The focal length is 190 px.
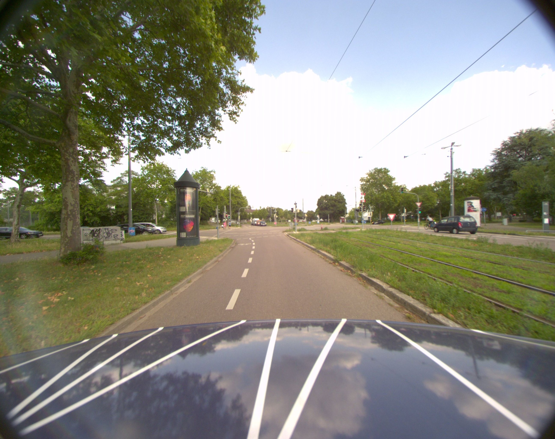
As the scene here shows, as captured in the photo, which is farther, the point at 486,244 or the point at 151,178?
the point at 151,178

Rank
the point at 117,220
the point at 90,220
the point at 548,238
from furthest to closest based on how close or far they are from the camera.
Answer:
the point at 117,220
the point at 90,220
the point at 548,238

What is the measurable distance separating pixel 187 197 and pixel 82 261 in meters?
7.30

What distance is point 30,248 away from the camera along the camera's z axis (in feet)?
42.4

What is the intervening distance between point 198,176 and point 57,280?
44.7 m

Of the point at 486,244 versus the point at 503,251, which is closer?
the point at 503,251

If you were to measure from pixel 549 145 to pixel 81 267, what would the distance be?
39.4 m

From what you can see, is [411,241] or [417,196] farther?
[417,196]

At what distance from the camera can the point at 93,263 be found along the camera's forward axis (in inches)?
263

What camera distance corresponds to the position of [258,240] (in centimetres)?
1696

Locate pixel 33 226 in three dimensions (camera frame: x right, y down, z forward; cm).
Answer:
(-4827, 96, 3836)

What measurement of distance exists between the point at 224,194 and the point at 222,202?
1024 cm

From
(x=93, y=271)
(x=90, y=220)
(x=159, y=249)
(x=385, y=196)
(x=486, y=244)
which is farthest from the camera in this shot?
(x=385, y=196)

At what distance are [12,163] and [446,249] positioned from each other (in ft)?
64.3

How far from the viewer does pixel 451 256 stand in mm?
7789

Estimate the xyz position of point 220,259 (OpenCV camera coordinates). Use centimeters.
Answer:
(-267, 172, 890)

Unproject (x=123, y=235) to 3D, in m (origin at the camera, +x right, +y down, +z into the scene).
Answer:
(-13.28, 1.15, 16.64)

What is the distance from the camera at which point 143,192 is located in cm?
4031

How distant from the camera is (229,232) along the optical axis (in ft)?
89.0

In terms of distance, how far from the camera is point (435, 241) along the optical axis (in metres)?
12.3

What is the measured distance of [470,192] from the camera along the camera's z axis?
146ft

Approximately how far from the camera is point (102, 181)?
1811 centimetres

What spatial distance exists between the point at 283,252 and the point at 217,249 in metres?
3.80
